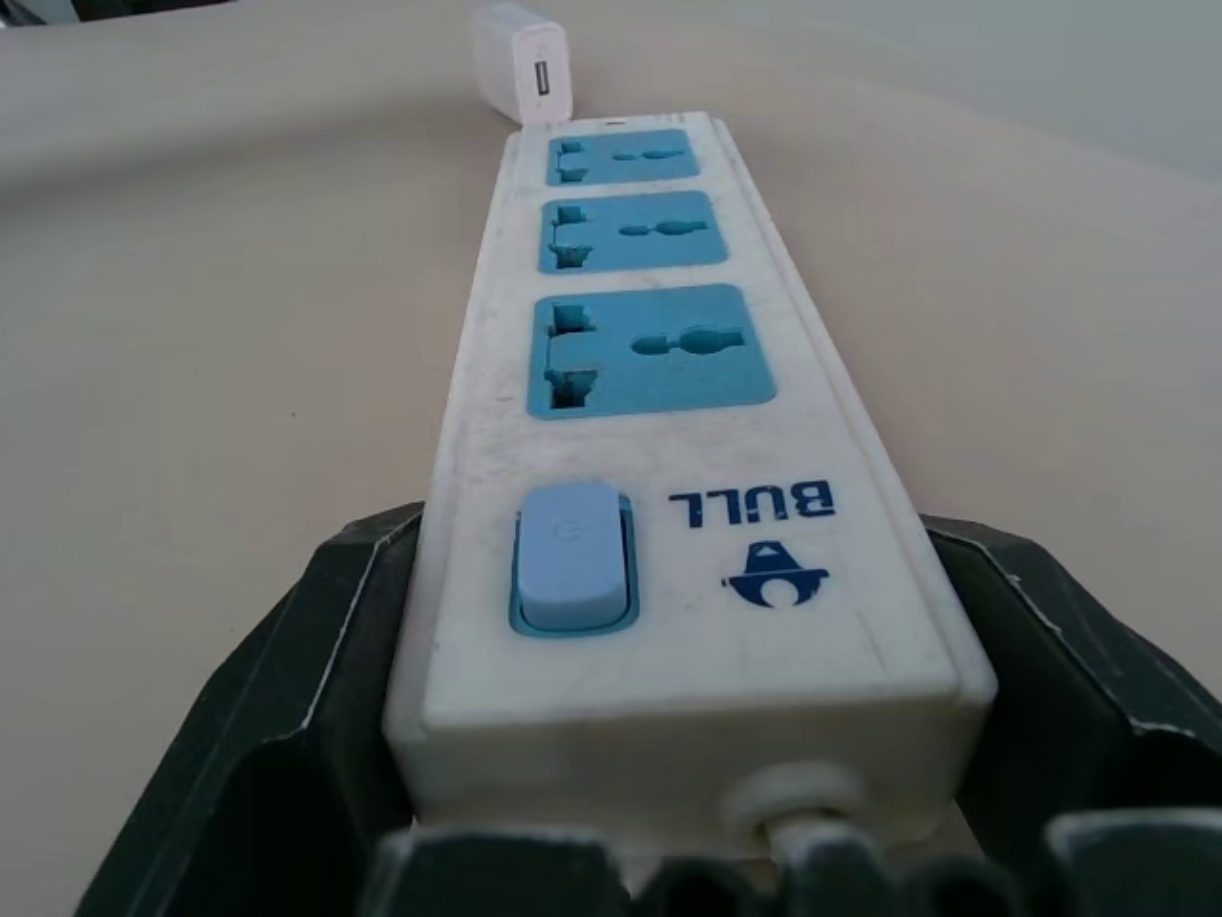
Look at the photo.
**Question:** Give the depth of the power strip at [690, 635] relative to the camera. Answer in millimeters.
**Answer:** 69 mm

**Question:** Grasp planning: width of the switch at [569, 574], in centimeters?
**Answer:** 1.0 cm

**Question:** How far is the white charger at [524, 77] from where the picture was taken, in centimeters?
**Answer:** 25.7 cm

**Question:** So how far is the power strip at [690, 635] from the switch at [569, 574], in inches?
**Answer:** 0.5 in

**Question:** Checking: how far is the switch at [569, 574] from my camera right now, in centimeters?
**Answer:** 7.1 cm

